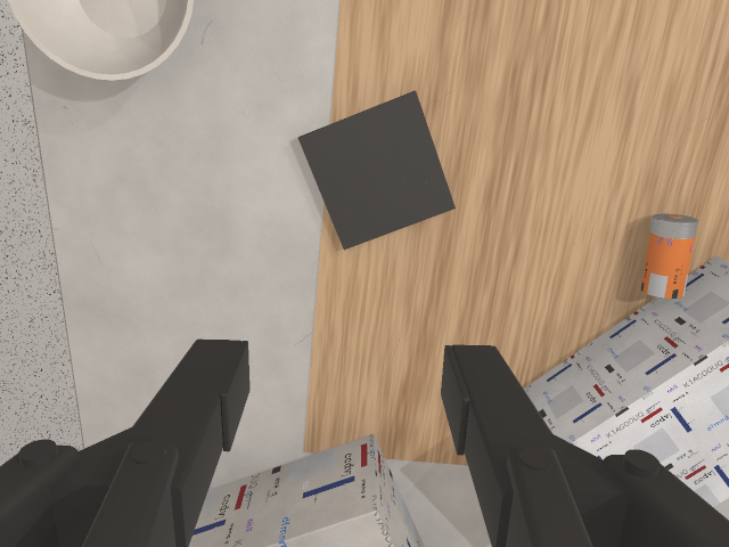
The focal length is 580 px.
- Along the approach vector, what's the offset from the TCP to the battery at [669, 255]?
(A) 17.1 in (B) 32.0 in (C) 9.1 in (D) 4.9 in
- (C)
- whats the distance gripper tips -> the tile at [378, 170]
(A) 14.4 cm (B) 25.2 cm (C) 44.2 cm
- (B)
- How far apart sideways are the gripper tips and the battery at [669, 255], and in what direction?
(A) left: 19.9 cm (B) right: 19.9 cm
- (B)
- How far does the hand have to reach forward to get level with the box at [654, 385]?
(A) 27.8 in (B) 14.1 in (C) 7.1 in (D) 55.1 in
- (C)
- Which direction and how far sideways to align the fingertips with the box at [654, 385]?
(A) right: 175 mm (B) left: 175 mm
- (A)
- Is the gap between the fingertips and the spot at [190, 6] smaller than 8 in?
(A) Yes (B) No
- (B)
